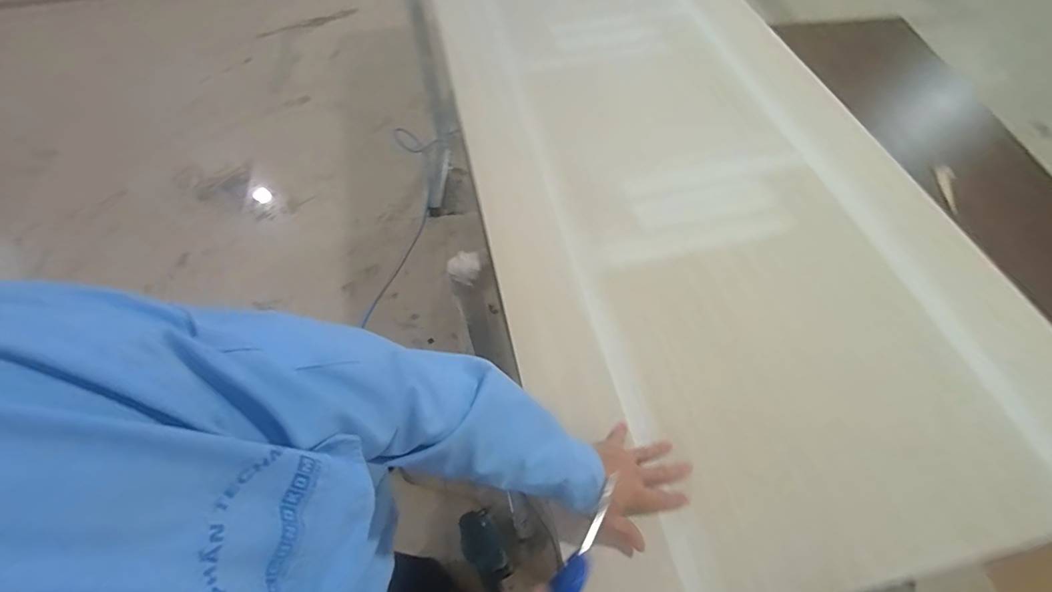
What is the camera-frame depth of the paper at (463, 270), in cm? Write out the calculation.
Opposite edges: (445, 268), (481, 268)
Physical size across the line of sight ≈ 6.7 cm
Size in pixels = 481 − 445 = 36 px
Focal length ≈ 460 px
Depth = focal length × physical size ÷ size in pixels = 460 × 6.7 ÷ 36 = 85.6 cm
